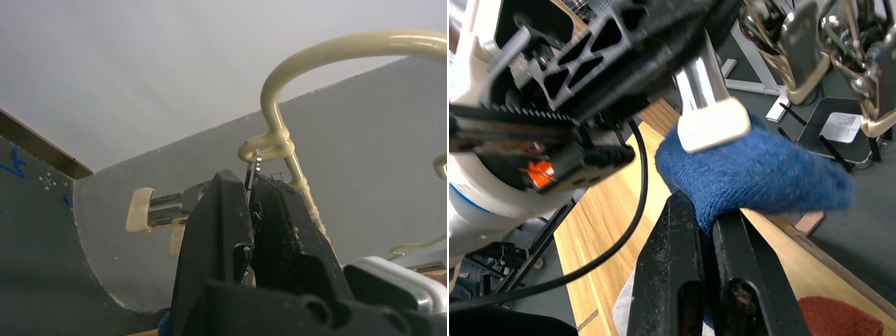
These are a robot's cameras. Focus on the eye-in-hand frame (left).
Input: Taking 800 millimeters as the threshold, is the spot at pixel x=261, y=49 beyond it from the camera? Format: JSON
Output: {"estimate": false}
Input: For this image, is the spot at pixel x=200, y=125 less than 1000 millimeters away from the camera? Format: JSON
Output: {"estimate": true}
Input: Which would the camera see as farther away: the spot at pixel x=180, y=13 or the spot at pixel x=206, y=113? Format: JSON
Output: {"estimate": "spot at pixel x=206, y=113"}
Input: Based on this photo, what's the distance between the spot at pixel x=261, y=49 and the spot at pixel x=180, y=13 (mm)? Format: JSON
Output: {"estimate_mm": 197}
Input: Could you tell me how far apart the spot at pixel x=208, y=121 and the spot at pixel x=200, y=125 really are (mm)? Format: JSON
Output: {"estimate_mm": 27}
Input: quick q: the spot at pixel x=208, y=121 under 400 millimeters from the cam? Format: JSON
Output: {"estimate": false}
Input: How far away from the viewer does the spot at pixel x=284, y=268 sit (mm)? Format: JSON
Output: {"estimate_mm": 65}
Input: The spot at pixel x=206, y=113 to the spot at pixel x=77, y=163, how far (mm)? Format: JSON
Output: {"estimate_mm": 420}
